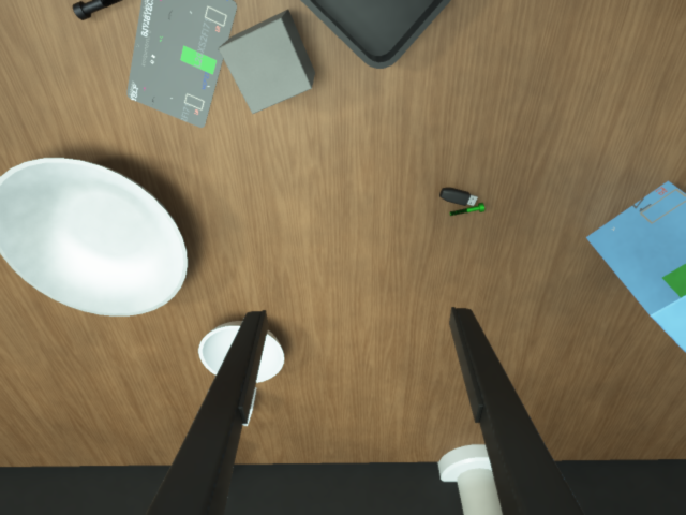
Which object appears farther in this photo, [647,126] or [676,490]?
[676,490]

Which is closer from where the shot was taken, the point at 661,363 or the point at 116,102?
the point at 116,102

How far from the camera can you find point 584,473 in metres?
0.568

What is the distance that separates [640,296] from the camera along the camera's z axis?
0.303 metres

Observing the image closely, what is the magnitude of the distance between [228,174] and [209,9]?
0.111 metres

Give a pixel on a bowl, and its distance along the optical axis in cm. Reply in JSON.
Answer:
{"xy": [89, 237], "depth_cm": 36.3}

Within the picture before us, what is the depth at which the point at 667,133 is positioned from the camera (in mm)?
316

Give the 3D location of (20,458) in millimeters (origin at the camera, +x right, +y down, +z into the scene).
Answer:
(-419, 262, 569)

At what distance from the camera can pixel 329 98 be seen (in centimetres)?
30.1

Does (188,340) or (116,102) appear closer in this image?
(116,102)

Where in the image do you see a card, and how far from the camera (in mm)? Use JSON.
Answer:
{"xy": [179, 55], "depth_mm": 284}

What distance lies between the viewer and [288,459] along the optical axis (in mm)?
570

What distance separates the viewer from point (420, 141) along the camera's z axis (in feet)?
1.047

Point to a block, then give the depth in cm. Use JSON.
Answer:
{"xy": [269, 62], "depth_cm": 25.0}

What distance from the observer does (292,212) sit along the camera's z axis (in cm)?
35.4

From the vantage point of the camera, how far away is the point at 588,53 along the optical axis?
284 millimetres

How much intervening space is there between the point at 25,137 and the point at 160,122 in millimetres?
101

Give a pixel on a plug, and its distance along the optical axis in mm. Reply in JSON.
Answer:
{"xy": [458, 196], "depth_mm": 336}

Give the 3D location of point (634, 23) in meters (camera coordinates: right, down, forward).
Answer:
(0.183, -0.147, 0.274)

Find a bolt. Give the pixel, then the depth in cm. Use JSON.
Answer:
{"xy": [91, 8], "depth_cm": 26.3}

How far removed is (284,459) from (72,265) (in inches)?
14.16

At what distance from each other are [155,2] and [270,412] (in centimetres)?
41.6
